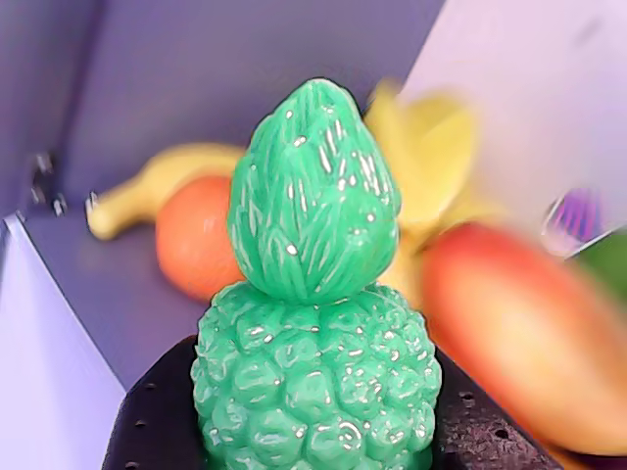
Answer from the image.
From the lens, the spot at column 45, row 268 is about 24.9 cm away.
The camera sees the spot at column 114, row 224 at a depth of 27.0 cm.
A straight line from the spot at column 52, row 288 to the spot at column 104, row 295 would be 2.0 cm long.
